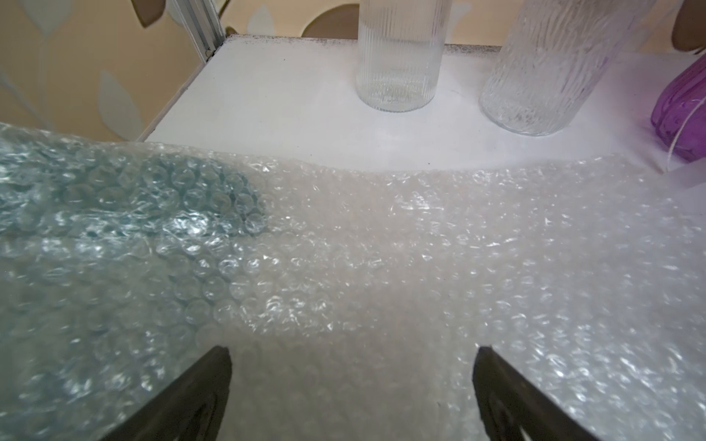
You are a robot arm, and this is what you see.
**Question:** How much reach is still needed along the approach axis to get level with the bubble wrap at column 393, row 270 in cm?
**Answer:** 6.9

**Question:** distance left right from fingers to the bubble wrap at column 393, row 270 in cm? Use signs: + is left.
**Answer:** -2.8

